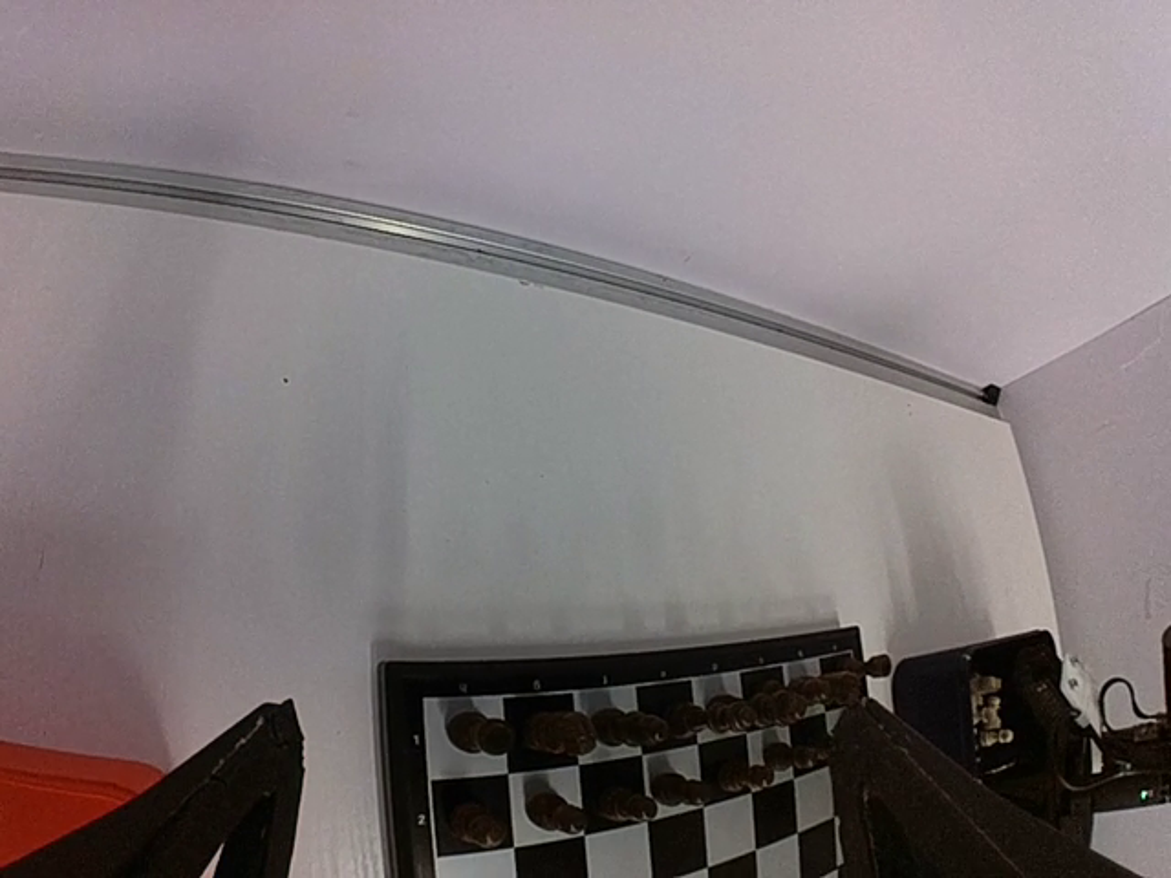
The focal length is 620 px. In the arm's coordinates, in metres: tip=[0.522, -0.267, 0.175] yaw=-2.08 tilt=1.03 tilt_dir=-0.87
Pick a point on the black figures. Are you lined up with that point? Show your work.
Black figures: pixel (641, 732)
Spot straight below the gripper: (363, 729)
Error right in the image ≈ 0.093 m
Error up in the image ≈ 0.003 m
Image right, in the arm's axes = (cos(yaw), sin(yaw)) = (cos(-2.08), sin(-2.08)) = (-0.487, -0.873)
Image up, in the arm's axes = (-sin(yaw), cos(yaw)) = (0.873, -0.487)
Move = error right · image right + error up · image up = 0.093 · (-0.487, -0.873) + 0.003 · (0.873, -0.487) = (-0.043, -0.083) m
Target = tip + move = (0.522, -0.267) + (-0.043, -0.083) = (0.479, -0.350) m
Length of the move = √((-0.043)² + (-0.083)²) = 0.093 m
Lined up (within 0.02 m)? 0.093 ≥ 0.02, so no
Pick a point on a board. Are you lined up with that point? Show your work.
Board: pixel (394, 732)
Spot straight below the gripper: (363, 729)
Error right in the image ≈ 0.009 m
Error up in the image ≈ 0.000 m
Image right, in the arm's axes = (cos(yaw), sin(yaw)) = (cos(-2.08), sin(-2.08)) = (-0.487, -0.873)
Image up, in the arm's axes = (-sin(yaw), cos(yaw)) = (0.873, -0.487)
Move = error right · image right + error up · image up = 0.009 · (-0.487, -0.873) + 0.000 · (0.873, -0.487) = (-0.004, -0.008) m
Target = tip + move = (0.522, -0.267) + (-0.004, -0.008) = (0.518, -0.275) m
Length of the move = √((-0.004)² + (-0.008)²) = 0.009 m
Lined up (within 0.02 m)? 0.009 < 0.02, so yes
